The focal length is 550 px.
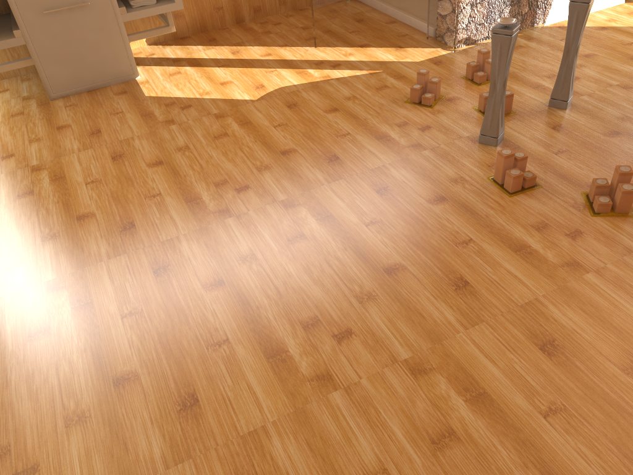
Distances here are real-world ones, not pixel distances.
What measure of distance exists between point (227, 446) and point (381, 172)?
47.4 inches

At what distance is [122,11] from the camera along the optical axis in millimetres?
2820

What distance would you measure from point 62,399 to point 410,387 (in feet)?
2.95

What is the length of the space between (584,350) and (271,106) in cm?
178

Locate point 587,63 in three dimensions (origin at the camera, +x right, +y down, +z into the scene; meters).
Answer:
(1.33, -0.86, 2.70)

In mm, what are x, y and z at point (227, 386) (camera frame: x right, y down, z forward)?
(-230, 384, 1411)

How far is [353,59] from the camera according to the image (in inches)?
117

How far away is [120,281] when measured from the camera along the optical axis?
176 cm

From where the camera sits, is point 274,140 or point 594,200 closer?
point 594,200

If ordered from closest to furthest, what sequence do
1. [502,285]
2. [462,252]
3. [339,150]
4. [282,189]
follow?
[502,285], [462,252], [282,189], [339,150]

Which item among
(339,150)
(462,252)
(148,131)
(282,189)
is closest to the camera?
(462,252)

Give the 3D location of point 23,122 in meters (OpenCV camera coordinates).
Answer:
(-1.46, -0.58, 2.74)

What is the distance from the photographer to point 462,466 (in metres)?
1.20

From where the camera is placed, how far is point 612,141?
2136 millimetres

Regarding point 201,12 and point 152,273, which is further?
point 201,12

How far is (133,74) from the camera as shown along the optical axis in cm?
302

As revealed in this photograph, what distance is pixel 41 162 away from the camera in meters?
2.40

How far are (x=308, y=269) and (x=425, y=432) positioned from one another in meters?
0.64

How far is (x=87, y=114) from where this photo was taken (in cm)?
274

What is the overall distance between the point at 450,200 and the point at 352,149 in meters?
0.51

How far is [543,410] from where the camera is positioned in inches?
50.5

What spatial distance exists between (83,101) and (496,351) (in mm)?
2431

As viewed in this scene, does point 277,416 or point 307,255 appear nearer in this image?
point 277,416
